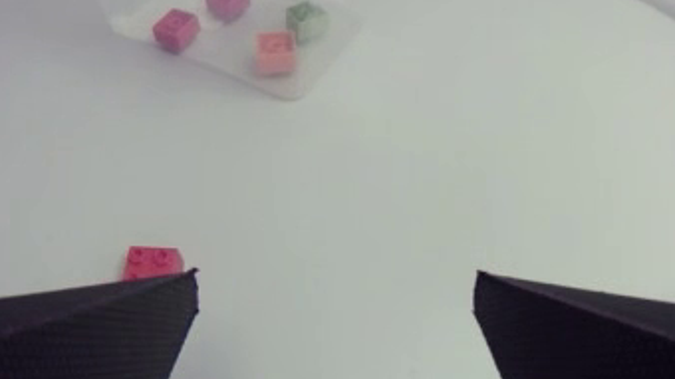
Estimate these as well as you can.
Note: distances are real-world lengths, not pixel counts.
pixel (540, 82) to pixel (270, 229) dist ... 28.9cm.
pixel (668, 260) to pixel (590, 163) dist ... 10.8cm.
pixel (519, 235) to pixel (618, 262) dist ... 8.6cm.
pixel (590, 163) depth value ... 34.0cm.
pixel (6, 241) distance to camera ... 26.4cm.
